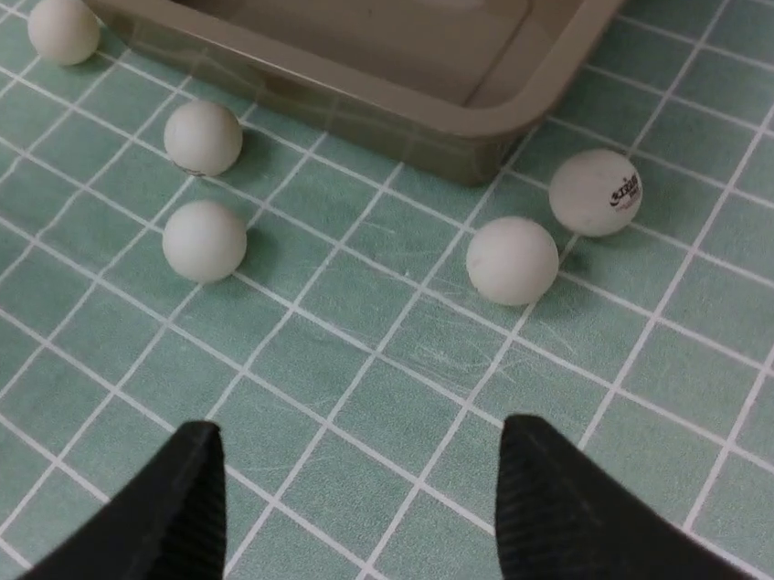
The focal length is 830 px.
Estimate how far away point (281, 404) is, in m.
0.325
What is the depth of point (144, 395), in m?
0.339
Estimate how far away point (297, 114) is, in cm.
36.3
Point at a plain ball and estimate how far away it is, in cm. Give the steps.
Pixel: (206, 236)
Edges: (170, 216), (236, 266)
Apparent size = sqrt((236 - 170)**2 + (266 - 216)**2) = 83 px
True size ~ 3.5 cm
Distance from the camera = focal length * true size / apparent size = 830 * 3.5 / 83 = 35.0 cm
